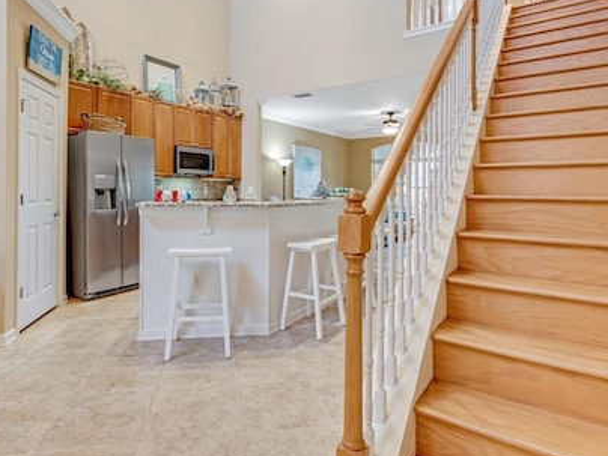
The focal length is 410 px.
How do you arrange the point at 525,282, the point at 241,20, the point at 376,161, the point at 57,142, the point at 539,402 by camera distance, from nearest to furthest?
1. the point at 539,402
2. the point at 525,282
3. the point at 57,142
4. the point at 241,20
5. the point at 376,161

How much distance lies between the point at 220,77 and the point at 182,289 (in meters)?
4.42

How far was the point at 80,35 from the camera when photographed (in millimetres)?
4356

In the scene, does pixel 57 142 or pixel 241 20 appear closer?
pixel 57 142

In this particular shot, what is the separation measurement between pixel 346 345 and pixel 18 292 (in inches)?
116

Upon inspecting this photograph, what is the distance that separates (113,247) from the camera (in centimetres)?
417

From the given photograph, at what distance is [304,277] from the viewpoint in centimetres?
369

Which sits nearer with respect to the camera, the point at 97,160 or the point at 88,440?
the point at 88,440

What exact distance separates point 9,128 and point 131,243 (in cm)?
181

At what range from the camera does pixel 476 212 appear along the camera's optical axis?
2175mm

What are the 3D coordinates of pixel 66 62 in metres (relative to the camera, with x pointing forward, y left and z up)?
(3.77, 2.35, 1.64)

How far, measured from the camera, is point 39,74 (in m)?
3.23

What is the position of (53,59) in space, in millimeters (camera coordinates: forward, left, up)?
(3394, 2245, 1508)

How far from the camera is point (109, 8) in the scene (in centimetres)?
482

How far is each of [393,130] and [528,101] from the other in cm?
452

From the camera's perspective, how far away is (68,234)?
4049 millimetres

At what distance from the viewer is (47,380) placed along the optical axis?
233 cm

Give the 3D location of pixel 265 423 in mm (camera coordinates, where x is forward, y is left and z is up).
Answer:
(1988, 193, -924)

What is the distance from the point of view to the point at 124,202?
13.9ft

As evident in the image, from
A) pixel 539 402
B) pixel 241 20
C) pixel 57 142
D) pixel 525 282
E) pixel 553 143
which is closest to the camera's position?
pixel 539 402

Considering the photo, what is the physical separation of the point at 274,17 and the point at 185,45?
4.64ft

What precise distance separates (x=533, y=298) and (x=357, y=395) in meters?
0.88

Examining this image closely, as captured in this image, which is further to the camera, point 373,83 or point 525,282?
point 373,83
